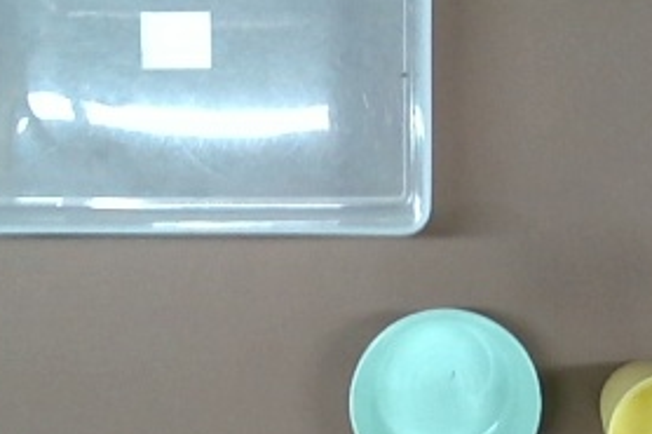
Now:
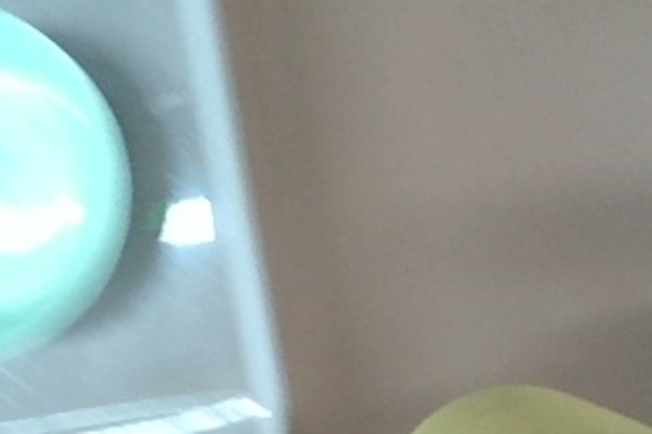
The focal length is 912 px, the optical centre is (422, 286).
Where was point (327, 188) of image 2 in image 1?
[465, 72]
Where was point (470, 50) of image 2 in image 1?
[566, 2]
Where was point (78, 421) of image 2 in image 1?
[295, 186]
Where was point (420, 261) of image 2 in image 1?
[514, 126]
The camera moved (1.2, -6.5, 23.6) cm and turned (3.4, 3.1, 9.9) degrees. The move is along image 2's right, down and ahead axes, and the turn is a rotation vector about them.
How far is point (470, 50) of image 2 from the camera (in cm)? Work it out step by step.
In image 1: (566, 2)
Lens distortion: small
Without the rotation = (566, 2) rotated by (-3.4, -3.1, -9.9) degrees = (469, 46)
Disparity in y = 46 - 50 = -4 px, too small to triangulate
Depth by eye ≈ 35.1 cm
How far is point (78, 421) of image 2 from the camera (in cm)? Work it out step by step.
In image 1: (295, 186)
Lens distortion: small
Without the rotation = (295, 186) rotated by (-3.4, -3.1, -9.9) degrees = (234, 267)
Disparity in x = 234 - 78 = 156 px
Pixels from centre = 234 - 422 = -188 px
Depth = (focal length × move right - pixels from centre × move ahead) / disparity = (912 × 1.2 - (-188) × 23.6) / 156 = (1094.4 - (-4436.8)) / 156 = 5531.2 / 156 = 35.5 cm
